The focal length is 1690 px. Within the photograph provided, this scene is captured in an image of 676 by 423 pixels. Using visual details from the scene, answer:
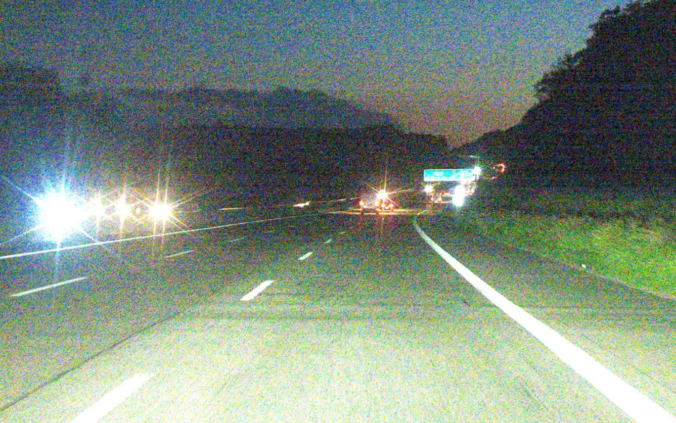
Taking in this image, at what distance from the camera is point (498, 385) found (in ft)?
46.6

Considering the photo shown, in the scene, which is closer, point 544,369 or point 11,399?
point 11,399

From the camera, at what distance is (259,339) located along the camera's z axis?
1834cm

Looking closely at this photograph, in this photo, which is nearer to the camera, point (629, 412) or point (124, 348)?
point (629, 412)

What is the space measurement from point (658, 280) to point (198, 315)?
11.9 metres

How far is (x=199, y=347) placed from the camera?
17.4 m

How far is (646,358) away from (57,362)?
579 centimetres

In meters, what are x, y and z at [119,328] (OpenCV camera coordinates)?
(-2.55, 1.36, 19.89)

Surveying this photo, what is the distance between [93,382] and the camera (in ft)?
46.2

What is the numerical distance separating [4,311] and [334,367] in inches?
318

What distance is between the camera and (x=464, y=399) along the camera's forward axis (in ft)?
43.2

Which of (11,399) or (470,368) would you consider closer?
(11,399)

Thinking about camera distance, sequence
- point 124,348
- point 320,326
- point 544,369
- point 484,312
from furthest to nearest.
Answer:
point 484,312, point 320,326, point 124,348, point 544,369

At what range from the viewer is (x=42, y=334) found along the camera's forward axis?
18832mm

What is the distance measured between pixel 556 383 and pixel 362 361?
2.36 meters

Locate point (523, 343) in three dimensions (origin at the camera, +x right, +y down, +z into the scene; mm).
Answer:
(2021, 1422, 18350)

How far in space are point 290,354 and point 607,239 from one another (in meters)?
24.5

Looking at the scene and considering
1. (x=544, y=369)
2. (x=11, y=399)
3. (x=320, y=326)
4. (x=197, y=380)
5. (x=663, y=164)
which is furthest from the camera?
(x=663, y=164)

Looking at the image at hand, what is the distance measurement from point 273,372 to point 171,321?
614 centimetres

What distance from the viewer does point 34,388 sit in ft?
44.8

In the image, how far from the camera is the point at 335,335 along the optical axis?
62.7 ft

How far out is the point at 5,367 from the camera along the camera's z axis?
15.2 m

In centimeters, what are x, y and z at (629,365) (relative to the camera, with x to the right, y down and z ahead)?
(278, 146, 1611)
